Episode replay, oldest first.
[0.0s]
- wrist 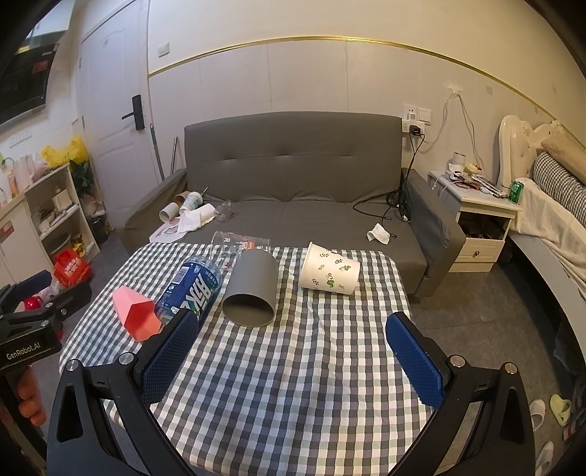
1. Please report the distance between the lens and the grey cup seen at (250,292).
10.4 inches
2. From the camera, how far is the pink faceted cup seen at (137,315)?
9.9 inches
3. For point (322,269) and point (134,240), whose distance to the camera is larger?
Point (134,240)
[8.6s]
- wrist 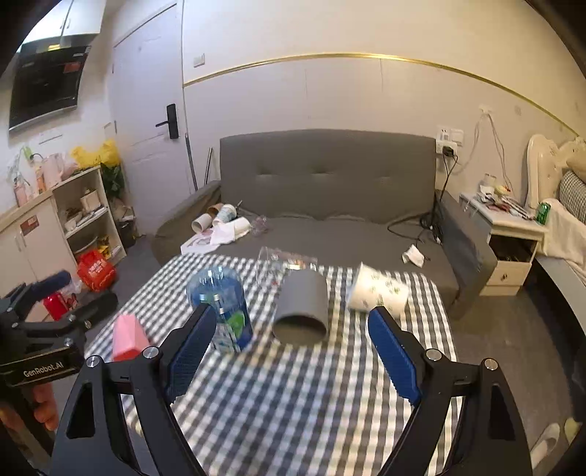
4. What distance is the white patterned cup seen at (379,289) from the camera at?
11.7 inches
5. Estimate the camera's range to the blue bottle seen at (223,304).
9.4 inches
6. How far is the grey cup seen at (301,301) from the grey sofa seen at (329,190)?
35.0 inches
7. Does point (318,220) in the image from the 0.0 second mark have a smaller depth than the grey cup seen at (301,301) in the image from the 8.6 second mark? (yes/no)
No
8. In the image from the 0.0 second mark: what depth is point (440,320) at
32.1 inches
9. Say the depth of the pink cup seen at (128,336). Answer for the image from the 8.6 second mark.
8.9 inches
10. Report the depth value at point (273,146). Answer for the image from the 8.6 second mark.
42.6 inches
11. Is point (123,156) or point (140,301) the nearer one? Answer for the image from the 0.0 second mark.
Point (140,301)
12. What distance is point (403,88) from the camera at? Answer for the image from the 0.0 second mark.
33.4 inches
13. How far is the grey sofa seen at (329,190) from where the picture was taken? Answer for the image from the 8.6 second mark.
42.5 inches
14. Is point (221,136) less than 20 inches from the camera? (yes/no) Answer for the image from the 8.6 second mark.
No
